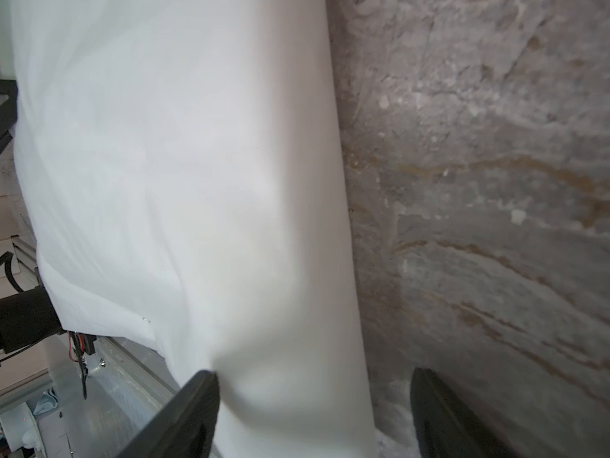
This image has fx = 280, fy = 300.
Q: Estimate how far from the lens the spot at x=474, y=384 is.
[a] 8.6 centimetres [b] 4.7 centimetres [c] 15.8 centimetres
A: a
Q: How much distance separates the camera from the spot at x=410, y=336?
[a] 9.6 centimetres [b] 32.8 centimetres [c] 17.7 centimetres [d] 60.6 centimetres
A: a
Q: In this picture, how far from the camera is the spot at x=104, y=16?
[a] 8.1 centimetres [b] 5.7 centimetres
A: a
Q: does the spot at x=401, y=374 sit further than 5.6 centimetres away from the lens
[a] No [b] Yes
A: b
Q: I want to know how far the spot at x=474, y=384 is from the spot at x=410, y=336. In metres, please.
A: 0.022 metres.
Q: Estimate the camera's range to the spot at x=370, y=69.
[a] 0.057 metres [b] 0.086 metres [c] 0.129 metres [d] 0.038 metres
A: b
